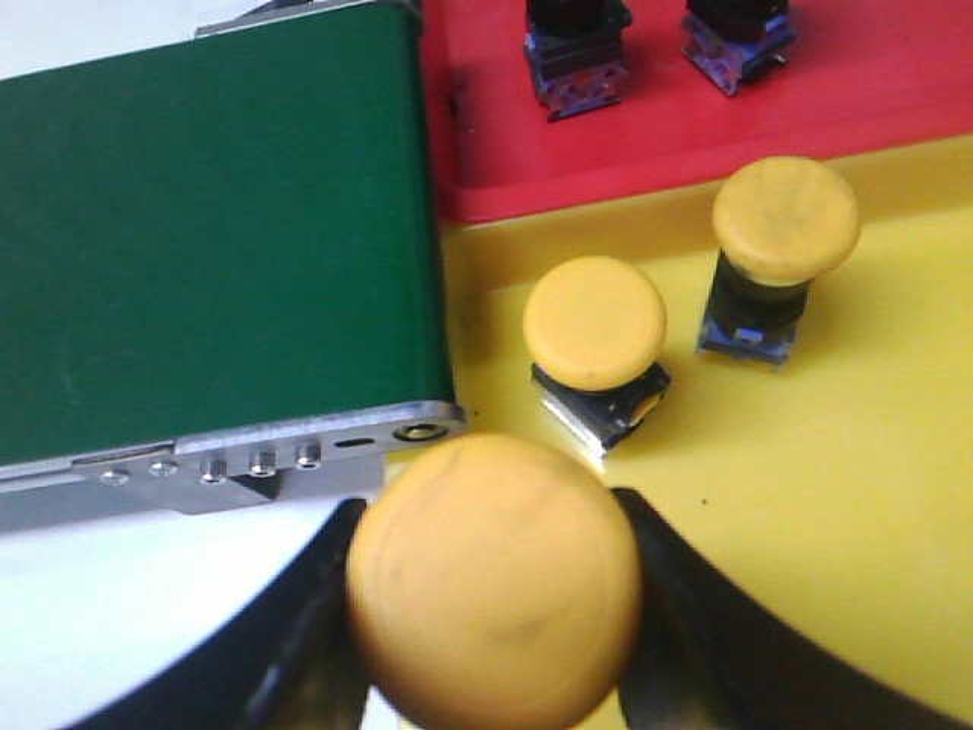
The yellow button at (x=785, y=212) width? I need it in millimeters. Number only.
35
